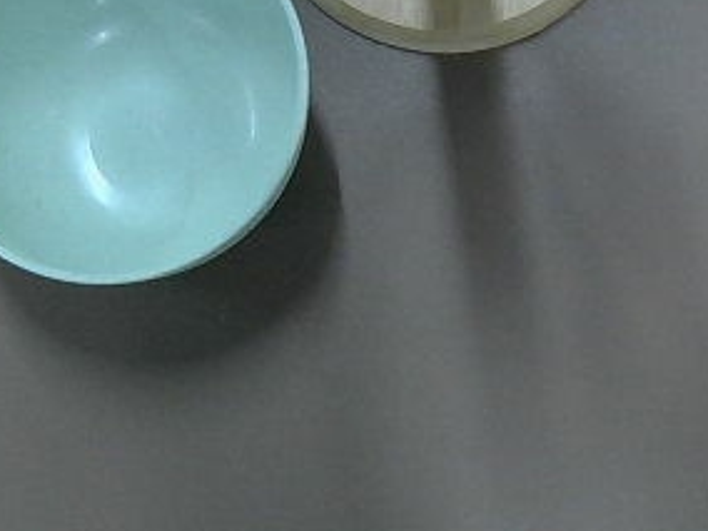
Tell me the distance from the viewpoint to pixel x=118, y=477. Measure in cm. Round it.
45 cm
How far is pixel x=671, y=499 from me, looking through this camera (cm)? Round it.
41 cm
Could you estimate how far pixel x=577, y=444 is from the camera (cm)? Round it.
42 cm
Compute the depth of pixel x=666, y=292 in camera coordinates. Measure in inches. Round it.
17 in
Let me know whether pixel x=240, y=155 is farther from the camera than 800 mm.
no
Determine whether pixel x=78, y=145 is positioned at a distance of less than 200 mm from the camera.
no
